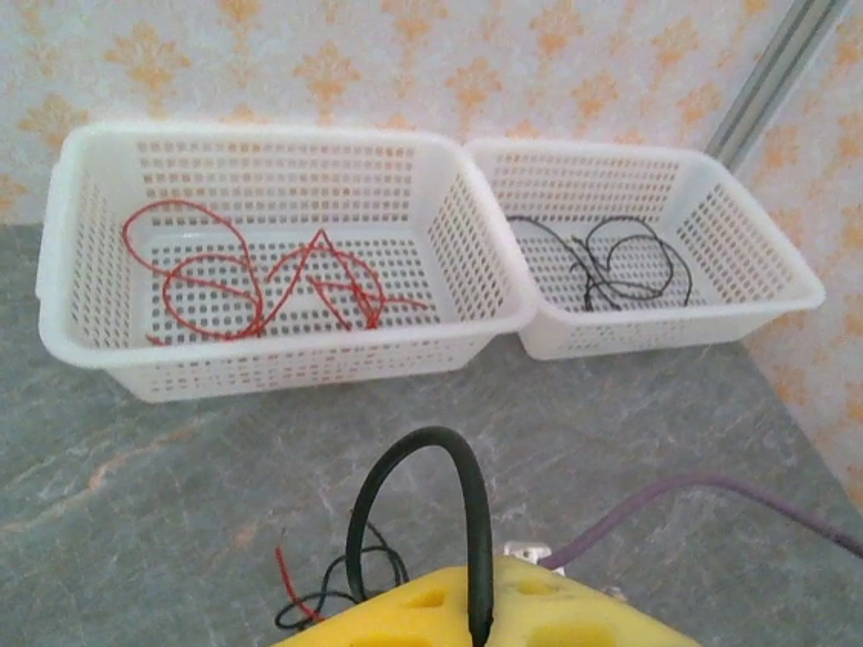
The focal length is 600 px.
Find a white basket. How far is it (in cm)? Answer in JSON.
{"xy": [403, 200], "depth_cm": 64.1}
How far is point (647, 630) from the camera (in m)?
0.069
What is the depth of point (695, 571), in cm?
50.5
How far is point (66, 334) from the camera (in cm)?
37.7
